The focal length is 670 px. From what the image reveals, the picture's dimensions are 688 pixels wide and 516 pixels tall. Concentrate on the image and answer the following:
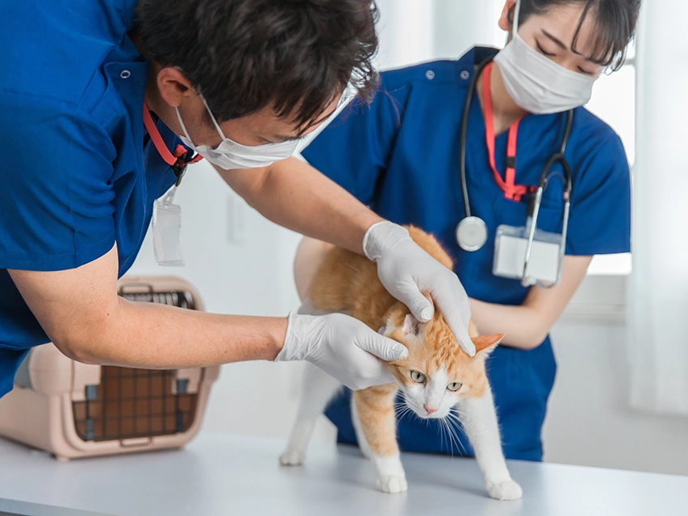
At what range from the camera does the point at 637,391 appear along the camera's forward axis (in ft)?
6.67

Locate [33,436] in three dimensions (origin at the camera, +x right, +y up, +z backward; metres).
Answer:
(-0.66, -0.38, -1.43)

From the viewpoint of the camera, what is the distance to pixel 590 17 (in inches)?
46.8

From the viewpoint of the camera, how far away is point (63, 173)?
666mm

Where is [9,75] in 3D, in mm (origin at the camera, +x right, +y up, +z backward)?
(-319, 174, -640)

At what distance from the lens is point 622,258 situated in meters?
2.24

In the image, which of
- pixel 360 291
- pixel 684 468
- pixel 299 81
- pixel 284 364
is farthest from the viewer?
pixel 284 364

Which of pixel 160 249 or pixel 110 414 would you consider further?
pixel 110 414

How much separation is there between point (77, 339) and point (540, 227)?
3.22ft

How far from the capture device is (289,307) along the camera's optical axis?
262 centimetres

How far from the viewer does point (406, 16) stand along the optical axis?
2.16 m

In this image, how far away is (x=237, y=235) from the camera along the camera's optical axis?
266 cm

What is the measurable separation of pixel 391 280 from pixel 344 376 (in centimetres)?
18

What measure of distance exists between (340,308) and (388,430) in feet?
0.85

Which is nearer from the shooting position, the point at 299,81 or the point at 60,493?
the point at 299,81

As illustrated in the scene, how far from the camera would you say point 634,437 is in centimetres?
213

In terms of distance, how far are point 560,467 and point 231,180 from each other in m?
0.80

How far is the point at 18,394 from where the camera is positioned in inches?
58.0

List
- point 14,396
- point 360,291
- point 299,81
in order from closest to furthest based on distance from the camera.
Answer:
point 299,81 → point 360,291 → point 14,396

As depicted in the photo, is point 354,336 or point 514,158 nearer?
point 354,336

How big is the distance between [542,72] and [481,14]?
86cm

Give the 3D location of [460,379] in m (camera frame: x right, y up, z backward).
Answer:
(0.19, -0.20, -1.08)

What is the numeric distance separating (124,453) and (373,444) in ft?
2.03
